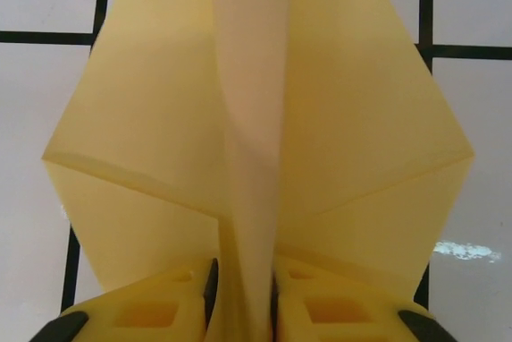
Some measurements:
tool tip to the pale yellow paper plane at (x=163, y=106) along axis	2.3 centimetres
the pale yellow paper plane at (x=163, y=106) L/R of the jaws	left
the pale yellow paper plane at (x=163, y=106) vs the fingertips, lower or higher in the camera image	higher
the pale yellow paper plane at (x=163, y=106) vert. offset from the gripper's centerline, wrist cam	up by 3.9 centimetres
